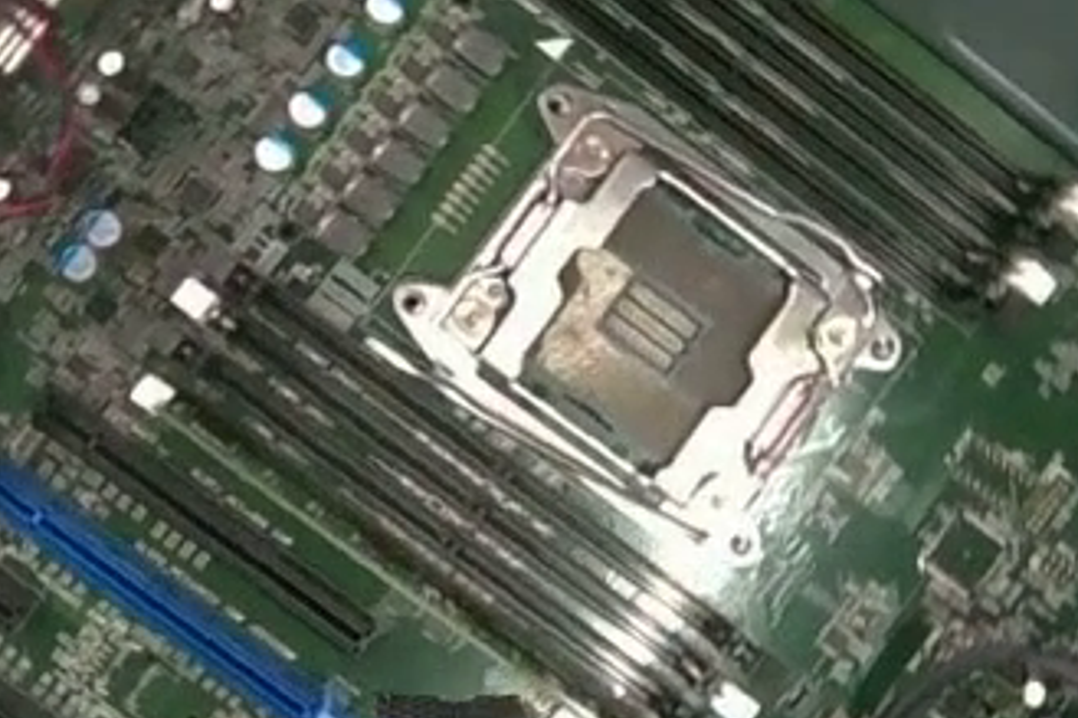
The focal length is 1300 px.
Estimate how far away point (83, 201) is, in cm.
29.6
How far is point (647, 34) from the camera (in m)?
0.301
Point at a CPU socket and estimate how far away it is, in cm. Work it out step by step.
Pixel: (660, 322)
Opposite edges: (498, 223), (812, 419)
Size in pixels = sqrt((812 - 498)^2 + (419 - 223)^2) = 370 px
True size: about 8.6 cm
Depth = focal length * true size / size in pixels = 1300 * 8.6 / 370 = 30.2 cm
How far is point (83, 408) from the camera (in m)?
0.294
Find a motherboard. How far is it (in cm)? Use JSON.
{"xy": [535, 306], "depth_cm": 29.3}
